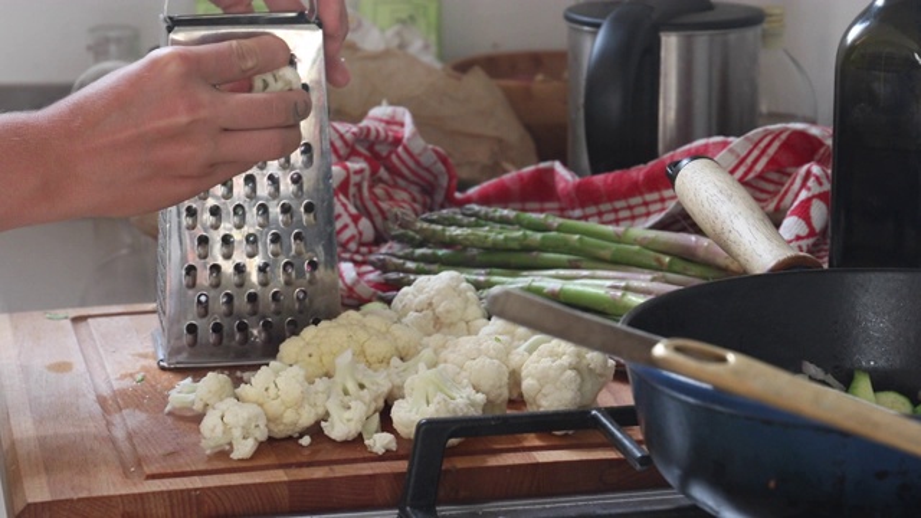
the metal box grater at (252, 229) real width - 0.11 metres
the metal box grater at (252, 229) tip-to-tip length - 0.23 metres
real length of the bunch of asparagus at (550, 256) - 0.25 metres
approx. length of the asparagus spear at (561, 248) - 0.23 metres
